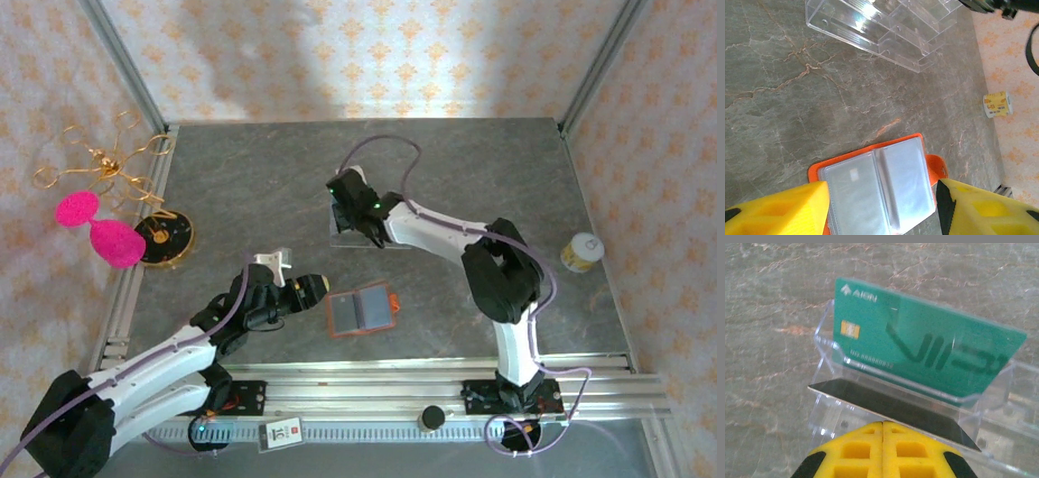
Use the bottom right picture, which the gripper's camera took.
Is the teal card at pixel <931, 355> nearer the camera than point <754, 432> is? Yes
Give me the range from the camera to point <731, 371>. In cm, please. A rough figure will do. It's 19 centimeters away.
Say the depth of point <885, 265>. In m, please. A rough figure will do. Its depth is about 0.23 meters.
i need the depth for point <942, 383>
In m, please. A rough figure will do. Maybe 0.11 meters.
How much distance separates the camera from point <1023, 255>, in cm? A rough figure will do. Depth: 23 centimeters.
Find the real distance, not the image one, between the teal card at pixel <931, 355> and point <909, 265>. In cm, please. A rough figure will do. 17 centimeters or so.
